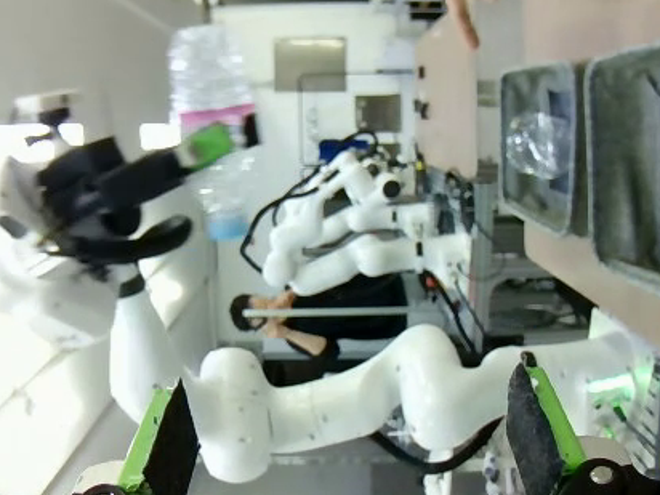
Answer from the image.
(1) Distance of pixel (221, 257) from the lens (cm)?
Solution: 571.4 cm
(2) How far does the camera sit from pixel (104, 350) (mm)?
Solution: 3221 mm
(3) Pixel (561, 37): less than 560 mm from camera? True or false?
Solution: false
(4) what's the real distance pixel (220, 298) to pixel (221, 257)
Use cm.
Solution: 41.8 cm
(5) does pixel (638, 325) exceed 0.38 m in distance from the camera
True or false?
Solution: true
